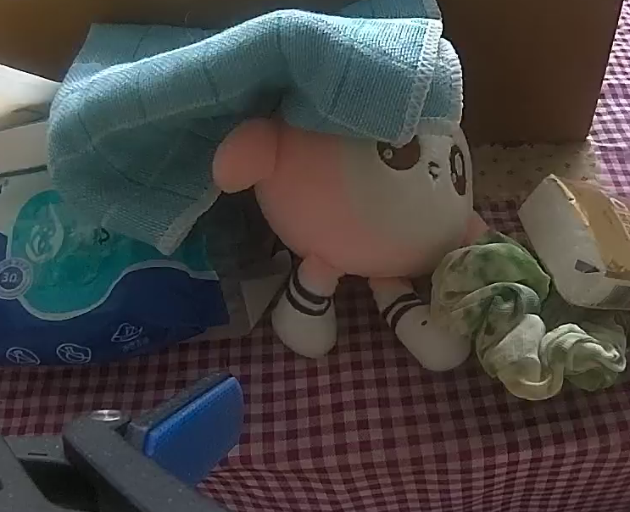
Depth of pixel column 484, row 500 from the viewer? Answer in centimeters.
about 23.6 centimeters
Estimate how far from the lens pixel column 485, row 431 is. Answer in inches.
about 8.8 inches
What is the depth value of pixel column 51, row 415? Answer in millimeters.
about 244 millimeters
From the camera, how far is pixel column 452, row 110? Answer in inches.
about 8.2 inches
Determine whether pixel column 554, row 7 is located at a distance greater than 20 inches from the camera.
nope
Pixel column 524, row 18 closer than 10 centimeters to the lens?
nope
